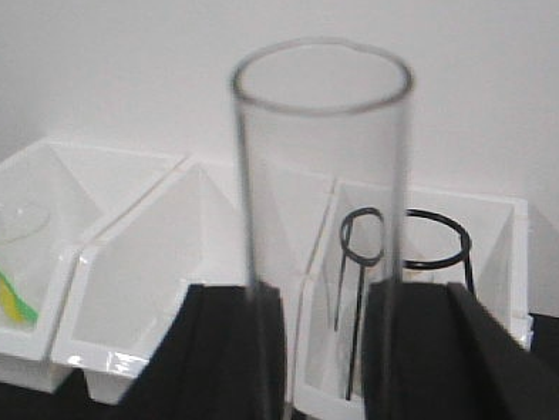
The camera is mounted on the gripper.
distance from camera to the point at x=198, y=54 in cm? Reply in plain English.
About 63.2 centimeters.
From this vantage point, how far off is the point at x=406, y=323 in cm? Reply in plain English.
Around 10.4 centimeters.
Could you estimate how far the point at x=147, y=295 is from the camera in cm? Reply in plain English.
It's roughly 60.2 centimeters from the lens.
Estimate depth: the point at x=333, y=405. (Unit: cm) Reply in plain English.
41.8 centimeters, roughly.
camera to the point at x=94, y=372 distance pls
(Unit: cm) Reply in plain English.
The point at x=94, y=372 sits about 52.9 centimeters away.
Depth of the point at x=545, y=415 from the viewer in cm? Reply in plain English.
Roughly 7.8 centimeters.
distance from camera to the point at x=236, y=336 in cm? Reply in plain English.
Approximately 10.2 centimeters.
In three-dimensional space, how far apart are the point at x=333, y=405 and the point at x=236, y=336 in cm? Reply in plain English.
33.1 centimeters or so.
